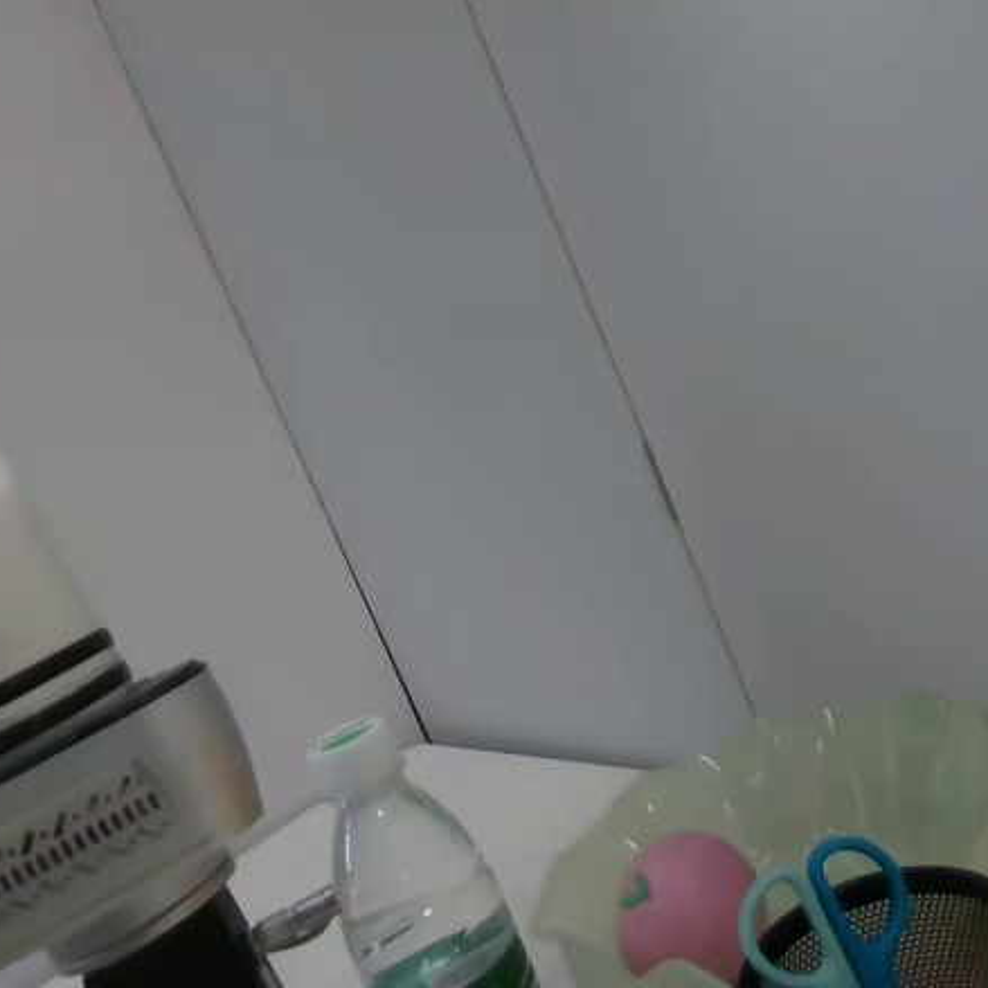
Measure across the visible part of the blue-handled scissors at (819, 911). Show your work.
Physical size ≈ 4.9 cm
Edge pixels: (741, 911), (908, 911)
Size in the image = 908 − 741 = 167 px
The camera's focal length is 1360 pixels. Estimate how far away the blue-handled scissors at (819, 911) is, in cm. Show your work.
Depth = focal length × physical size ÷ size in the image = 1360 × 4.9 ÷ 167 = 39.9 cm
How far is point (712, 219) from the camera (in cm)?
60.4
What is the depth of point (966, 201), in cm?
50.7
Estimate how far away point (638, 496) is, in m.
0.727
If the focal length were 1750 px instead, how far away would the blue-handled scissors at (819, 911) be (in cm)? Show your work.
Depth = focal length × physical size ÷ size in the image = 1750 × 4.9 ÷ 167 = 51.3 cm
